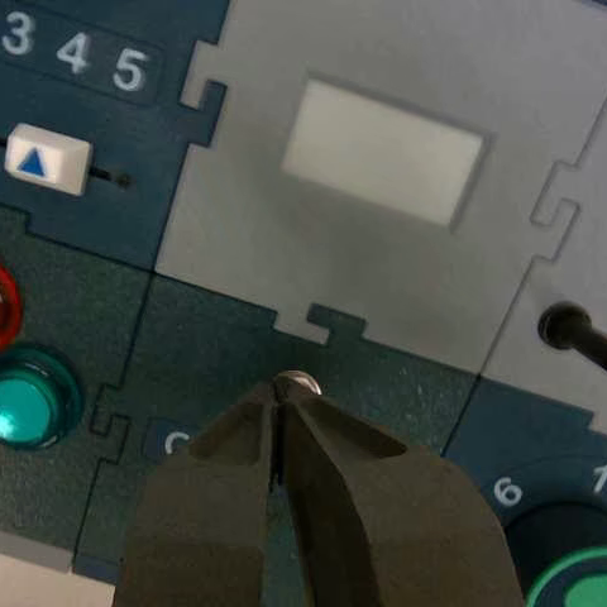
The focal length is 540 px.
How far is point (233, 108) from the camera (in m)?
0.142
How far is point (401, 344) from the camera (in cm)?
15.6
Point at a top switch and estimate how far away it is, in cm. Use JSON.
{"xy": [48, 157], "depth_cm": 13.2}
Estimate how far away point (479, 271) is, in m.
0.150
